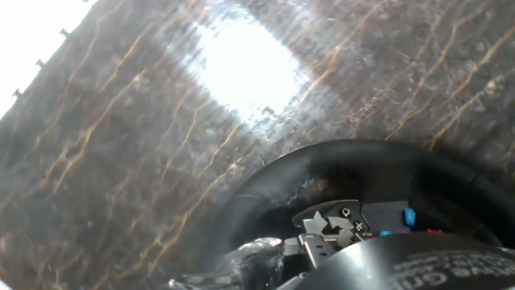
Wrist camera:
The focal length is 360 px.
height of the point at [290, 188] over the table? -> About 11 cm.
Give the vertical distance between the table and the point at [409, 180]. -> About 10 cm.
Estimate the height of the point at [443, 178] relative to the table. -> About 10 cm.
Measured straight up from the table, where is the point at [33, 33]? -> About 0 cm.
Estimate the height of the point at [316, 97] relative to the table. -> About 0 cm.
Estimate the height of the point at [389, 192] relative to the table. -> About 11 cm.
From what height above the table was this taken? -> About 41 cm.
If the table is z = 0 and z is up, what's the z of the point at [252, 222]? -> About 13 cm.
